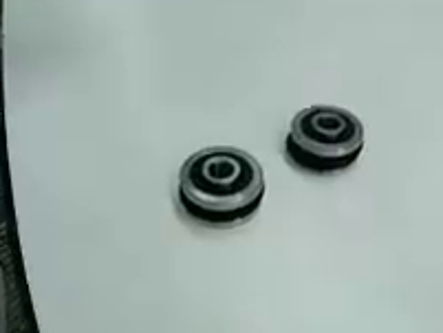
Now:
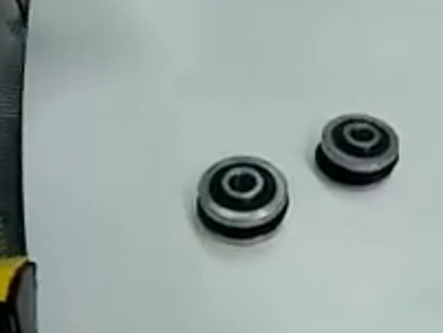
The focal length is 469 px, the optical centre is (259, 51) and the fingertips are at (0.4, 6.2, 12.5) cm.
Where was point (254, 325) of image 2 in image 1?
[239, 303]
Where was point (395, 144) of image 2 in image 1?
[360, 132]
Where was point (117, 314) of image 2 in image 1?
[110, 298]
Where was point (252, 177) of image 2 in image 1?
[230, 165]
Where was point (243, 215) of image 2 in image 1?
[222, 199]
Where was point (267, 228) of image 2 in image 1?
[245, 211]
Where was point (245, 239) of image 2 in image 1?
[224, 222]
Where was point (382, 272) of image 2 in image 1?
[355, 251]
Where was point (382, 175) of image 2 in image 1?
[349, 160]
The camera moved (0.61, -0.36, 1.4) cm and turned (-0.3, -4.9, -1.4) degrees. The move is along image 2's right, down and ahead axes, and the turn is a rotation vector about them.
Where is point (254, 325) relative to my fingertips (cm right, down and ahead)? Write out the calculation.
Same point in image 1: (239, 303)
Lens distortion: too large to triangulate
Estimated depth ≈ 16.6 cm
Right of the camera ≈ -0.2 cm
Down from the camera ≈ 11.0 cm
Offset = (right, down, depth) − fingertips = (-0.2, 11.0, 16.6) − (0.4, 6.2, 12.5) = (-0.6, 4.8, 4.1) cm
If I closed now, would that point be between the fingertips? no
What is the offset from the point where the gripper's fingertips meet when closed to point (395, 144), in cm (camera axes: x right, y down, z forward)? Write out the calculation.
Same point in image 1: (360, 132)
Lens distortion: too large to triangulate
Estimated depth ≈ 24.1 cm
Right of the camera ≈ 7.3 cm
Down from the camera ≈ 5.0 cm
Offset = (right, down, depth) − fingertips = (7.3, 5.0, 24.1) − (0.4, 6.2, 12.5) = (6.9, -1.2, 11.6) cm
If I closed now, would that point be between the fingertips? no
